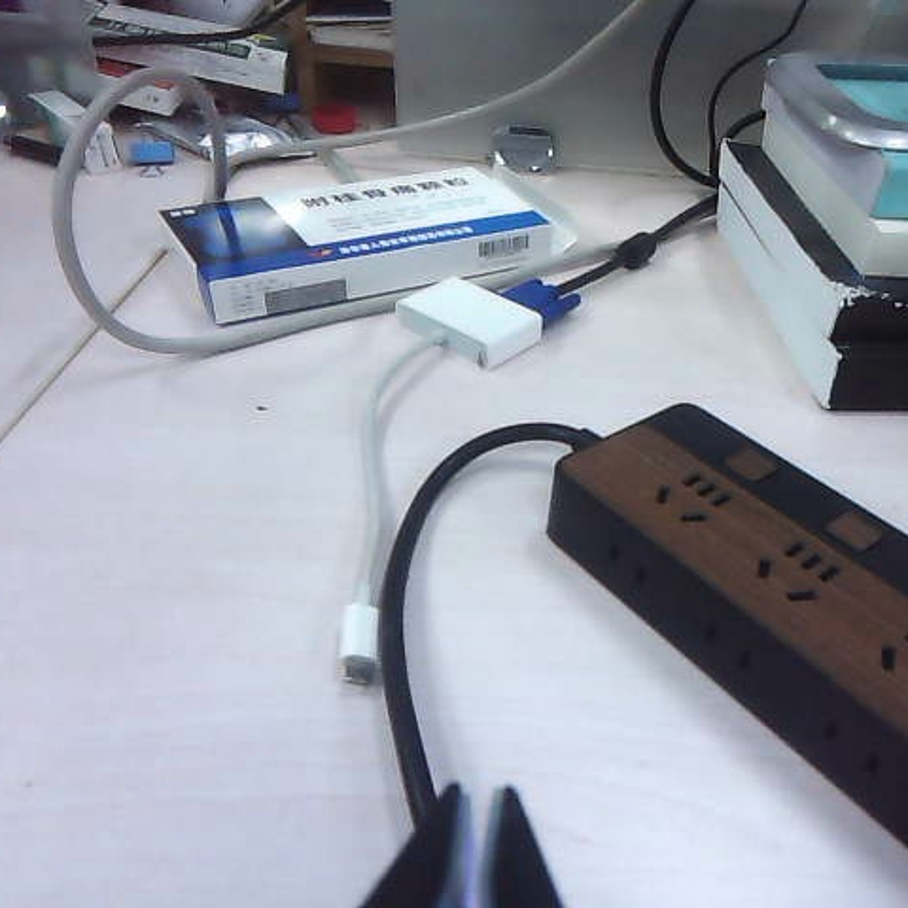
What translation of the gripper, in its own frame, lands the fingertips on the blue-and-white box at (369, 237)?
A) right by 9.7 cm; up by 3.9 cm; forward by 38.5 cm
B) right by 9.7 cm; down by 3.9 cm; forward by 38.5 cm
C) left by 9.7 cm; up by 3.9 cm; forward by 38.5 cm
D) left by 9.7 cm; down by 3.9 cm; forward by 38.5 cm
D
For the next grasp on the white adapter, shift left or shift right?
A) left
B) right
A
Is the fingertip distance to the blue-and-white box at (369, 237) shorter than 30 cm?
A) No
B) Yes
A
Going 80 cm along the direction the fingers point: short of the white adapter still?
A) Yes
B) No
B
